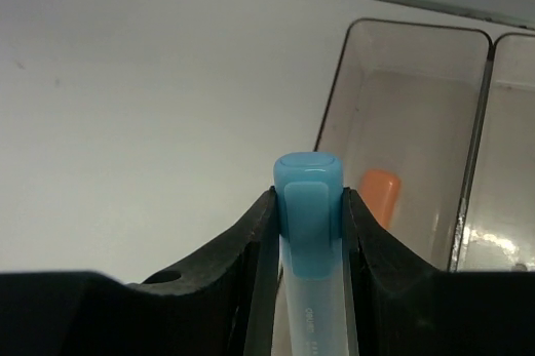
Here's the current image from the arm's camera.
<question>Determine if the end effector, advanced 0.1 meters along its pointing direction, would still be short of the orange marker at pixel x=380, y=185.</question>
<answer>No</answer>
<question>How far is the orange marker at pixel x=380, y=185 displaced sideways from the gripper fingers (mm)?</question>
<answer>38 millimeters right to line up with the orange marker at pixel x=380, y=185.</answer>
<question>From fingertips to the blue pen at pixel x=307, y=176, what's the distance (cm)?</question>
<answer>Roughly 2 centimeters.</answer>
